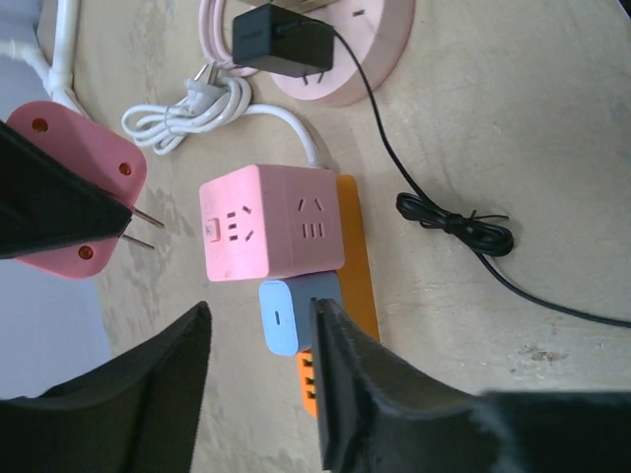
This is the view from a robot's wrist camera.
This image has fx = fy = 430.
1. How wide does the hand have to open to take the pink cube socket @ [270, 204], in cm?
about 7.9 cm
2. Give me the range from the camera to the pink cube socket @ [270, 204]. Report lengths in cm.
about 21.7 cm
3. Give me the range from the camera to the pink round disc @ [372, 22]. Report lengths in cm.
about 23.0 cm
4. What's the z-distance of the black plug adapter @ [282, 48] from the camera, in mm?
about 223 mm
